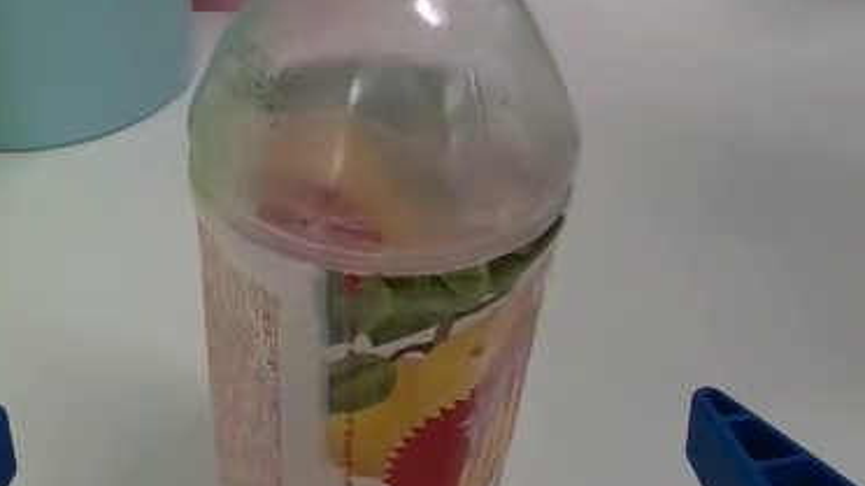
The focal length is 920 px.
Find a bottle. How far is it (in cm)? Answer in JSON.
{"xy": [384, 219], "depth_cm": 13.4}
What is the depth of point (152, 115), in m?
0.426
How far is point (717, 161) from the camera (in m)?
0.410
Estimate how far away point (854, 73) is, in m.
0.479
